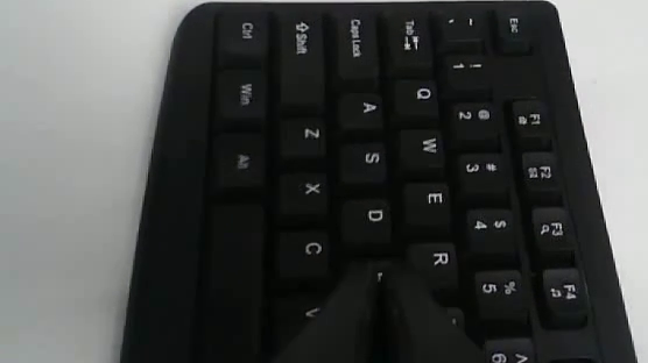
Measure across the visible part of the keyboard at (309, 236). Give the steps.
Real size ≈ 14.3 cm
Edge pixels: (139, 236), (606, 236)
Apparent size = 606 - 139 = 467 px
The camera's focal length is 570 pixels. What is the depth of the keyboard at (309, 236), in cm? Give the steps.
Depth = focal length × real size / apparent size = 570 × 14.3 / 467 = 17.5 cm
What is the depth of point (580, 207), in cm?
18.3
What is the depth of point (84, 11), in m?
0.214
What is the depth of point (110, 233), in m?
0.182
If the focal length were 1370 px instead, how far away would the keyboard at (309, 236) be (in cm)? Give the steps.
Depth = focal length × real size / apparent size = 1370 × 14.3 / 467 = 42.0 cm
